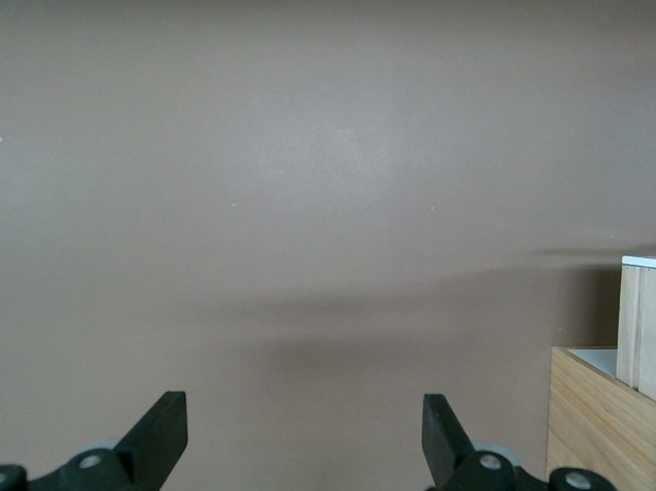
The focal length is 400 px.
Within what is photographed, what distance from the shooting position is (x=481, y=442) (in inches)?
22.71

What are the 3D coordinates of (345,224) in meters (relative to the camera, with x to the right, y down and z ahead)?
(0.023, -0.028, 0.554)

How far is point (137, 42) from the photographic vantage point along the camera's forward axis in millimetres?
534

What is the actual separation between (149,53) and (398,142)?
0.35 metres

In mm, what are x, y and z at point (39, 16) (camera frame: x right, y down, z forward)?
(-379, -302, 532)

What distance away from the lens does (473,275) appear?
0.56 meters

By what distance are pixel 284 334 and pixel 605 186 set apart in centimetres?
49.1

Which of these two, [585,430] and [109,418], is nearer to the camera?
[585,430]

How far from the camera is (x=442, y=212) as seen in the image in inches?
21.66

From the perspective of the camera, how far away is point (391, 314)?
565 mm

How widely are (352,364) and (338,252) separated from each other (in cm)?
16.3

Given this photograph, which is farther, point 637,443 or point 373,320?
point 373,320

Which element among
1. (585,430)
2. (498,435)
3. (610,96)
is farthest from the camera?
(498,435)

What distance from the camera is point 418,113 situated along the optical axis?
53.7 cm

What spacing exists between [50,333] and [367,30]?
24.15 inches

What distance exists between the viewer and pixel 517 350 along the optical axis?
0.57m

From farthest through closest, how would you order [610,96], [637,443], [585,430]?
[610,96] > [585,430] > [637,443]

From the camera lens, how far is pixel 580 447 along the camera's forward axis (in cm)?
49.7

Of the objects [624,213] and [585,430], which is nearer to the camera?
[585,430]

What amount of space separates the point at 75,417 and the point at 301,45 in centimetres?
62.2

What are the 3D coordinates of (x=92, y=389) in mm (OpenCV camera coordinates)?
(-345, 211, 583)

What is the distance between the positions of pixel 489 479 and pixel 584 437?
517 millimetres

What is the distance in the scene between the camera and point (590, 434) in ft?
1.57
